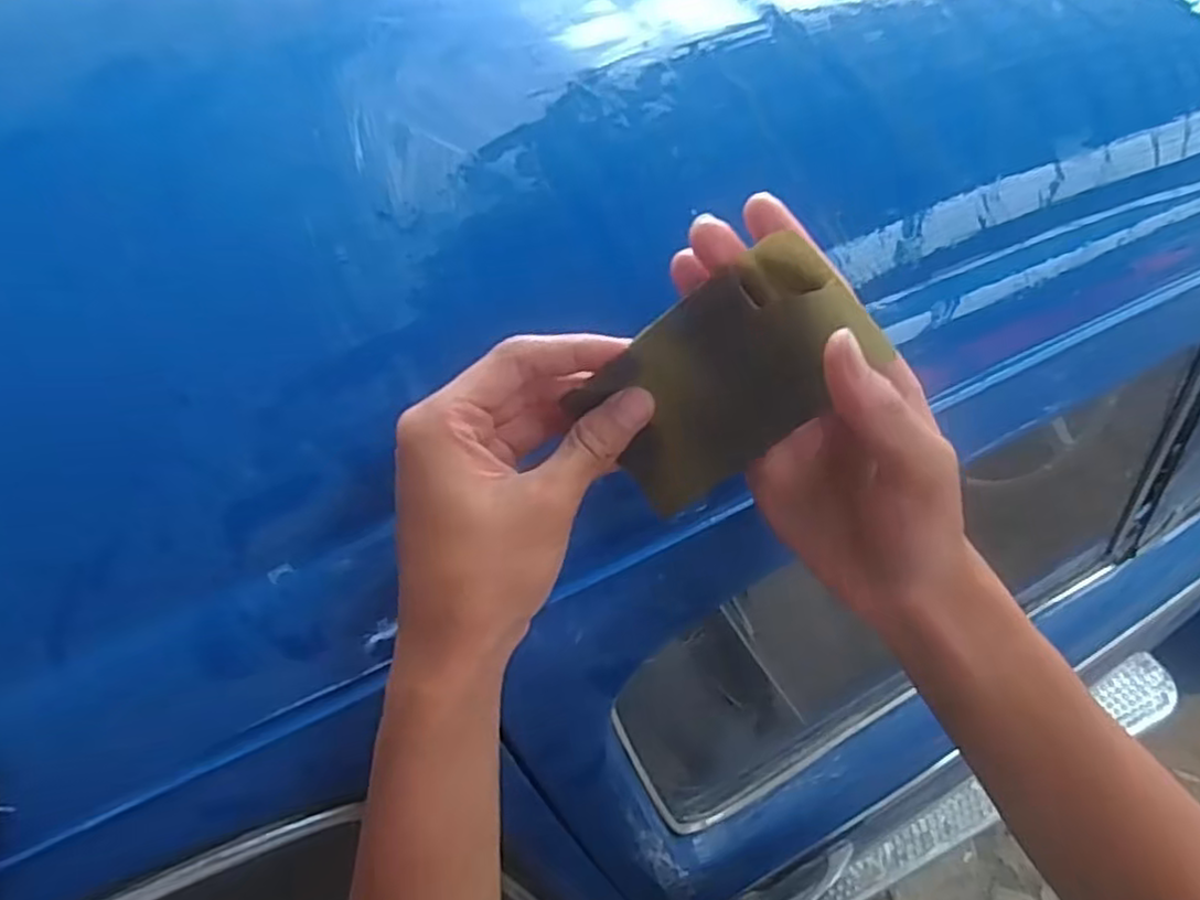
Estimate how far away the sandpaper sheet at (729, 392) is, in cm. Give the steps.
Edges: (620, 464), (853, 289)
Real size: about 10.9 cm
Size in the image = sqrt((853 - 620)^2 + (464 - 289)^2) = 291 px
Focal length: about 750 px
Distance = focal length * real size / size in the image = 750 * 10.9 / 291 = 28.1 cm
